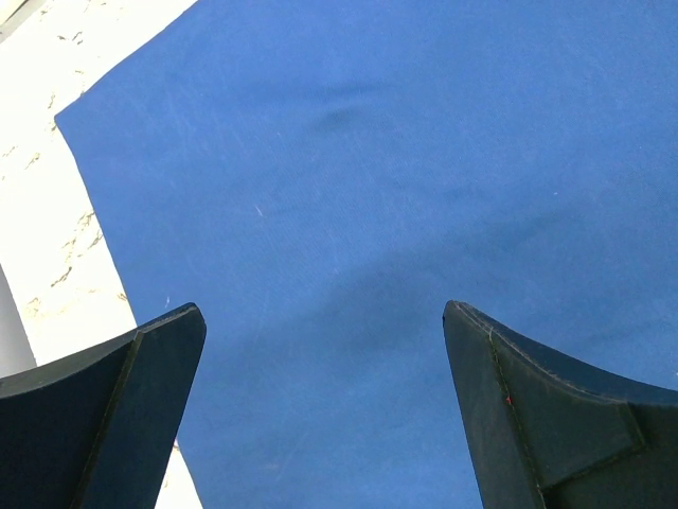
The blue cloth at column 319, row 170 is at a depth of 0.263 m.
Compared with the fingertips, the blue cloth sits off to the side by 0.007 m to the left.
